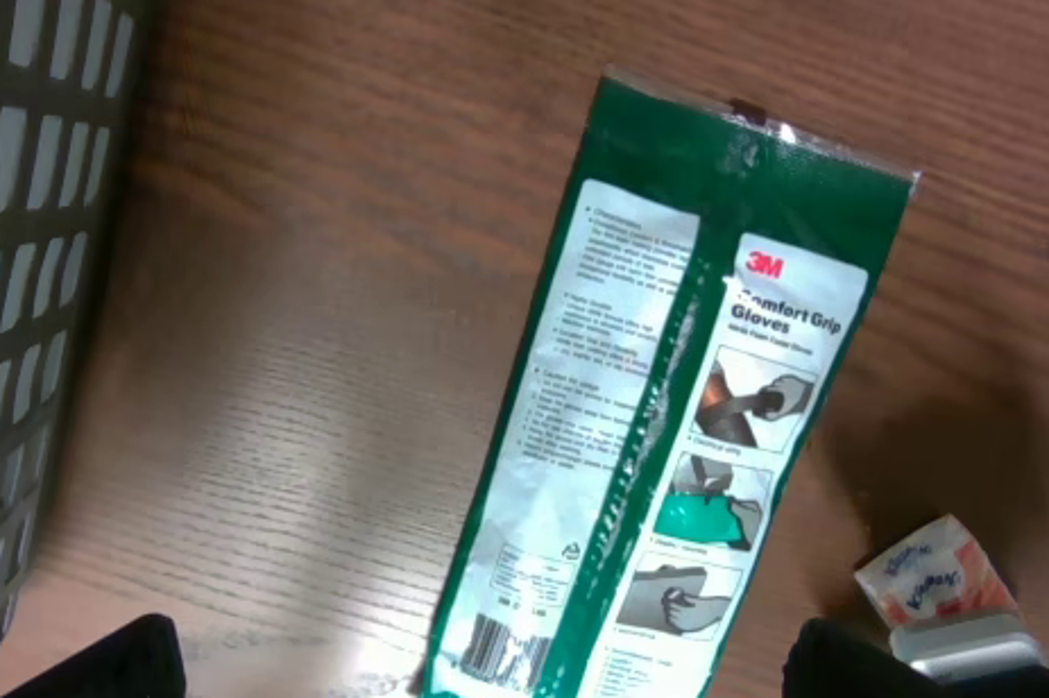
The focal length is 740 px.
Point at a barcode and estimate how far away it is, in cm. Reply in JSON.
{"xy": [501, 660], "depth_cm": 34.2}
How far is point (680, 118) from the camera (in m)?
0.299
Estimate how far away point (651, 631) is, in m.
0.340
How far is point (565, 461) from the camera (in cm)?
31.9
